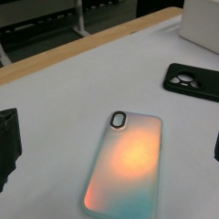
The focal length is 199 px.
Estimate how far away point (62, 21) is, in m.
2.13
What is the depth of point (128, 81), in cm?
35.2
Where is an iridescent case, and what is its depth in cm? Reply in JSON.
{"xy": [127, 164], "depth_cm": 23.7}
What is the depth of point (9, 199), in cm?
21.3
